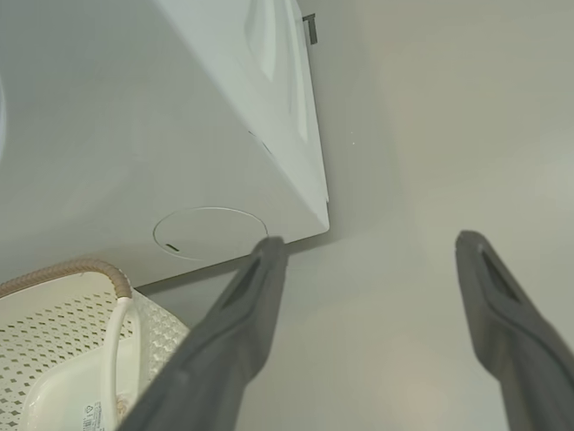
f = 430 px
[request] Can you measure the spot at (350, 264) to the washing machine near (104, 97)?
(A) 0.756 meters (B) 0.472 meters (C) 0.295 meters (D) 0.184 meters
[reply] (C)
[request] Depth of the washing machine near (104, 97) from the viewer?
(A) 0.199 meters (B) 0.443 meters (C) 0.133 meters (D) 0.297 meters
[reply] (D)
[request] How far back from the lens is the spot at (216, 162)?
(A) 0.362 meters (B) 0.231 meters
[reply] (A)
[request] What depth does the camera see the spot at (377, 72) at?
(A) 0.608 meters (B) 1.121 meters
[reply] (A)
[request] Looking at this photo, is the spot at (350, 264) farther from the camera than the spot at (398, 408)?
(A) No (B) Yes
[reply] (B)
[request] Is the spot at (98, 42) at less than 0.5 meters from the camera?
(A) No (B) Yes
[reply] (B)
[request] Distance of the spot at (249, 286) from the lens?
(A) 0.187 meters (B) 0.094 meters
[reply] (B)
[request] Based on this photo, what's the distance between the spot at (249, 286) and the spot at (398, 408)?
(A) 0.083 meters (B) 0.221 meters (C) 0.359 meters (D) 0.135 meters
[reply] (C)
